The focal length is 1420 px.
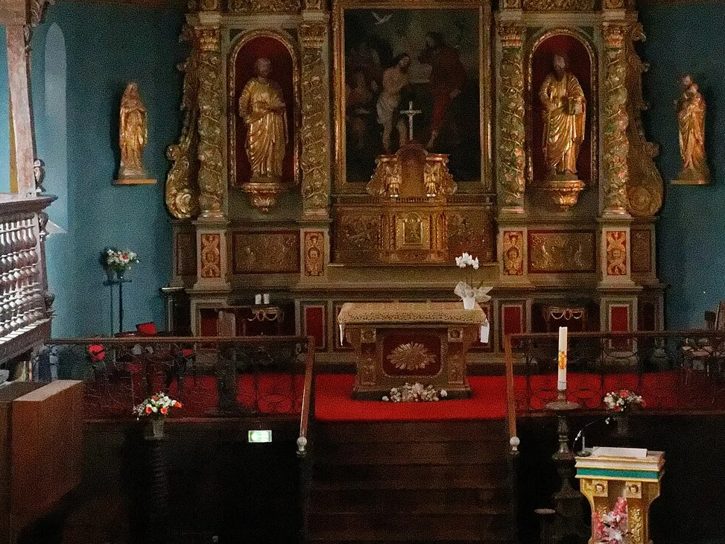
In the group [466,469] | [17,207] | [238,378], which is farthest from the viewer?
[238,378]

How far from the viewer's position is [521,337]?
568 inches

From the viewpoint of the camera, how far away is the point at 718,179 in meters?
16.6

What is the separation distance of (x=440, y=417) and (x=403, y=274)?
3447 millimetres

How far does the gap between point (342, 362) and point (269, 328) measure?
39.0 inches

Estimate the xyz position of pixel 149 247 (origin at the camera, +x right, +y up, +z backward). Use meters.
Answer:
(-2.57, 0.30, -17.31)

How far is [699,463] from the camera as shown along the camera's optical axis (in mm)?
13727

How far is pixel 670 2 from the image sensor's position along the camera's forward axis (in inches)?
664

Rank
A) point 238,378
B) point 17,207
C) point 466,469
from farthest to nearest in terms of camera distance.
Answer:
point 238,378
point 466,469
point 17,207

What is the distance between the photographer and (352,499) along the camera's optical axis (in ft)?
43.9

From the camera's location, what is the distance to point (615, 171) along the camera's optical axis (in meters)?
16.8

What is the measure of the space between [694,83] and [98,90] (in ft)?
22.8

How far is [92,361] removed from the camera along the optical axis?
15249 millimetres

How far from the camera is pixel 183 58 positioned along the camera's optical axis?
57.1ft

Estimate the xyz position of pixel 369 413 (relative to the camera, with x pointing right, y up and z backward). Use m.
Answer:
(0.07, -1.41, -14.27)

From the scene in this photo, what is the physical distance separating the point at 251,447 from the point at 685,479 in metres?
4.22

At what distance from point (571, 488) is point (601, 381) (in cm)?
149

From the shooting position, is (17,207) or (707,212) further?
(707,212)

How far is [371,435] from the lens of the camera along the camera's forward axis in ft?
45.5

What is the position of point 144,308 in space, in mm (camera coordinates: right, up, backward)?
(-2633, -441, -17397)

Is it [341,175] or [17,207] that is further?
[341,175]

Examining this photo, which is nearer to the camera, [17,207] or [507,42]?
[17,207]

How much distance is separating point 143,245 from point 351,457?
481cm
